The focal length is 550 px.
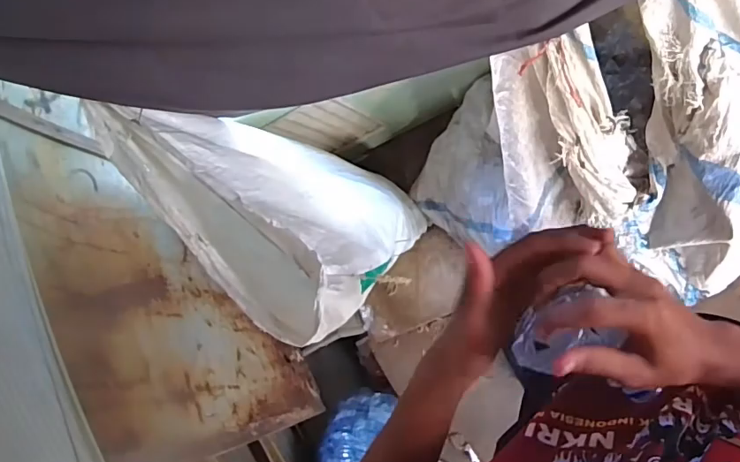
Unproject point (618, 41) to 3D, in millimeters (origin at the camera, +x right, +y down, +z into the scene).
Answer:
(560, -437, 1099)

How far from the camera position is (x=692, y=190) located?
973 mm

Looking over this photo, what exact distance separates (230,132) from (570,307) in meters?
0.822

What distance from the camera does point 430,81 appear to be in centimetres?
132.4

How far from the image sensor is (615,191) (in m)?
0.949

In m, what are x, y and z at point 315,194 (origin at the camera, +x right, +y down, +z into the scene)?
(-0.102, -0.064, 1.012)

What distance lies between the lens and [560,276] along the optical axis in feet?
1.111

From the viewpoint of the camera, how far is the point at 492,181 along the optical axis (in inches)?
49.61

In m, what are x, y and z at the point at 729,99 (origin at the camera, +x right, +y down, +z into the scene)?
(0.645, -0.232, 0.806)

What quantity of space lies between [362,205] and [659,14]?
2.208 ft

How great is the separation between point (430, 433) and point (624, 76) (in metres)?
1.077

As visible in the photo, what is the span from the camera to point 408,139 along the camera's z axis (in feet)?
5.321

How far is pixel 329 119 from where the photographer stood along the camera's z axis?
49.97 inches

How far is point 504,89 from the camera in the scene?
90.5 centimetres

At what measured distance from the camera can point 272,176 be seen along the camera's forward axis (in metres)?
0.972
